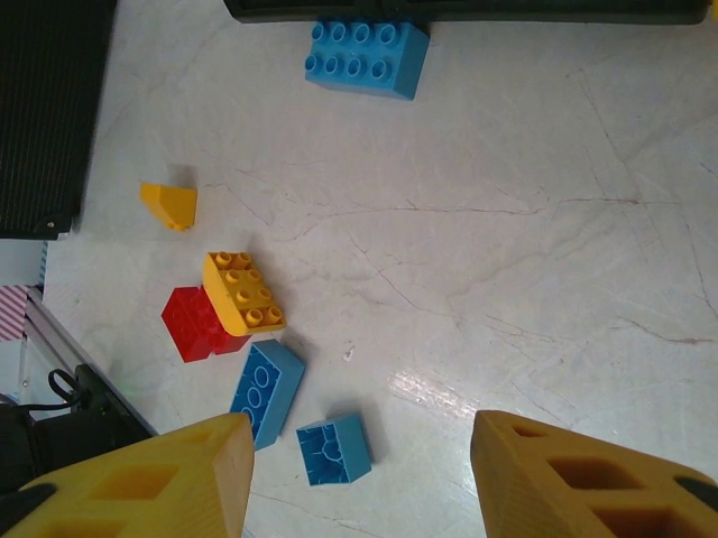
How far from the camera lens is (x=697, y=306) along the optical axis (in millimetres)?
154

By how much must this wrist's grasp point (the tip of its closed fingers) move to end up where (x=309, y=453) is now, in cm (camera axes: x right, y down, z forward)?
(-2.7, 6.9, 15.7)

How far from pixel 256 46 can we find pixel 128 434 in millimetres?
361

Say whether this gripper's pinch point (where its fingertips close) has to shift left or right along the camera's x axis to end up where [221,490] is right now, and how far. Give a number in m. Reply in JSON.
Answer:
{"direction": "left", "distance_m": 0.024}

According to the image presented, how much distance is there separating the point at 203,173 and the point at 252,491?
0.242 meters

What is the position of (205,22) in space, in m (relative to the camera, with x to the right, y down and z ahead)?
(-0.116, -0.194, 0.342)

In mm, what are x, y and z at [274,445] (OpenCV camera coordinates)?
(-54, 119, 298)

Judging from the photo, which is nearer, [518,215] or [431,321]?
[518,215]

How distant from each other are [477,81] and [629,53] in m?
0.061

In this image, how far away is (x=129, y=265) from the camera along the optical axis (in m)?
0.429

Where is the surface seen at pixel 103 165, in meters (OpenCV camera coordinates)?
(-0.266, -0.112, 0.465)

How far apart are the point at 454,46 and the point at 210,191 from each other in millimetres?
211

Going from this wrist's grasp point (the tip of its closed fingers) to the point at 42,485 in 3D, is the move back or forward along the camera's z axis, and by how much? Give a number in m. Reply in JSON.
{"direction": "back", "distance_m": 0.029}

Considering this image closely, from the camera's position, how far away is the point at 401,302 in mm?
233

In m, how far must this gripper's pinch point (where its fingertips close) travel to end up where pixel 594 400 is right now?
0.127

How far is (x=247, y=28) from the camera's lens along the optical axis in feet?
1.016

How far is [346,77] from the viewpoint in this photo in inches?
9.01

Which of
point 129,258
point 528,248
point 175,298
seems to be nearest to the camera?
point 528,248

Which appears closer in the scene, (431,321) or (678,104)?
(678,104)

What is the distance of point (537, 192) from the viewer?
18.8cm

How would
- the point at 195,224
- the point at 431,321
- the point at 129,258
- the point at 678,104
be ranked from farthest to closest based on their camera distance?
the point at 129,258 > the point at 195,224 > the point at 431,321 > the point at 678,104

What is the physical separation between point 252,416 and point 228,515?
210mm

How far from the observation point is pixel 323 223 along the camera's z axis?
0.874 feet

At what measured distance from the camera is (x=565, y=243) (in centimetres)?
18.1

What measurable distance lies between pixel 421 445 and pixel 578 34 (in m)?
0.201

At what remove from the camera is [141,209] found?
1.352 ft

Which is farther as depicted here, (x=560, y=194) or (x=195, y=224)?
(x=195, y=224)
